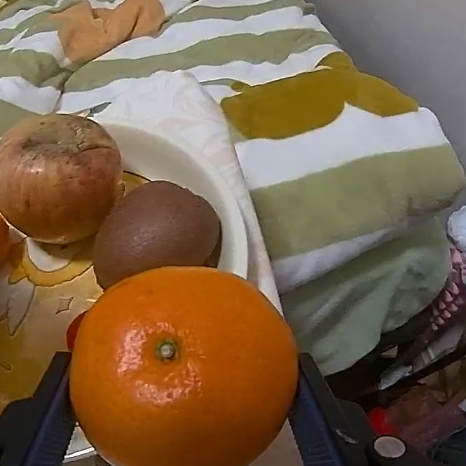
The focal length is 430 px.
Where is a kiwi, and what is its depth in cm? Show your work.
Location: (162, 223)
Endpoints: (95, 242), (216, 213)
Size in pixels = sqrt((216 - 95)^2 + (242 - 213)^2) = 124 px
Actual size: about 5.8 cm
Distance from the camera = focal length * actual size / size in pixels = 430 * 5.8 / 124 = 20.1 cm
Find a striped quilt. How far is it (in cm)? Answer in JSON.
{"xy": [340, 156], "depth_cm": 40.2}
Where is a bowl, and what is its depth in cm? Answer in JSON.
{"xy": [45, 286], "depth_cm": 22.6}
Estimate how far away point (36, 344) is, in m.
0.207
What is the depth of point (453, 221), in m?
0.548
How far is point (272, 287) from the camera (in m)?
0.206
